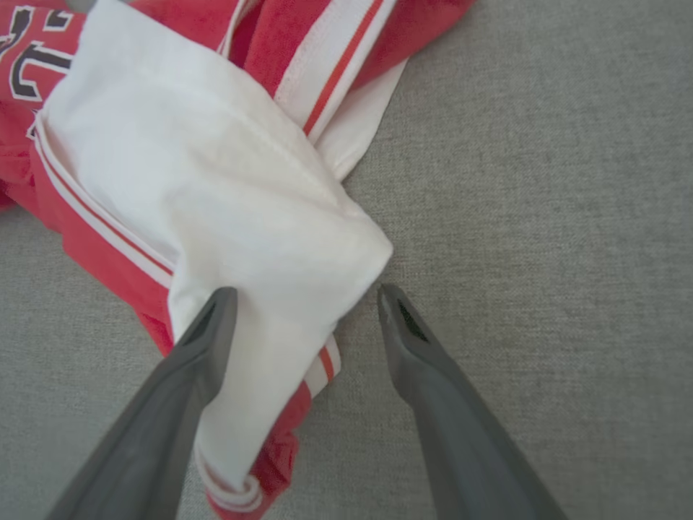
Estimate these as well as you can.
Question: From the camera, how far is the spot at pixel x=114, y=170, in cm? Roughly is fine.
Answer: 12 cm

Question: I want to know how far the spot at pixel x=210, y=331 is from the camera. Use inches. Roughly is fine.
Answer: 3 in

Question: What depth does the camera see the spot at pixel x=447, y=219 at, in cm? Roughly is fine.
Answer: 13 cm

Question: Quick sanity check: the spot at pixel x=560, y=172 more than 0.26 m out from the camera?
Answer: no

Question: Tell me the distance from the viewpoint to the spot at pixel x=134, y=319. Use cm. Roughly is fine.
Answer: 15 cm

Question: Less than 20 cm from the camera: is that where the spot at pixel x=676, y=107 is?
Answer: yes

